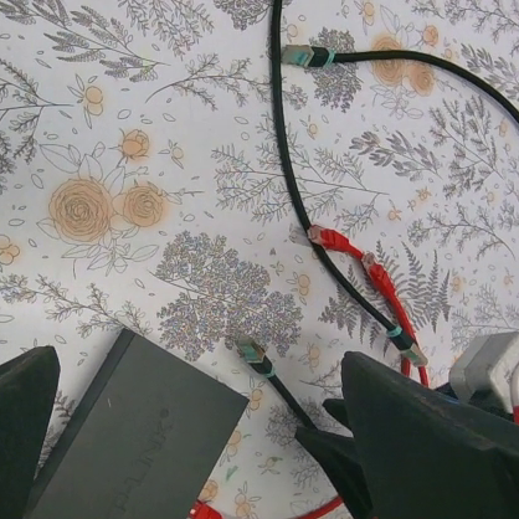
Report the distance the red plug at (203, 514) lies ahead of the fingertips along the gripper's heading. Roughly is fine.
Still 2 cm.
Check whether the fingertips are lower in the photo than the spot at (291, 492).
No.
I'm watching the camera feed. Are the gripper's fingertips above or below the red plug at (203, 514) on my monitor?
The gripper's fingertips appear above the red plug at (203, 514) in the shot.
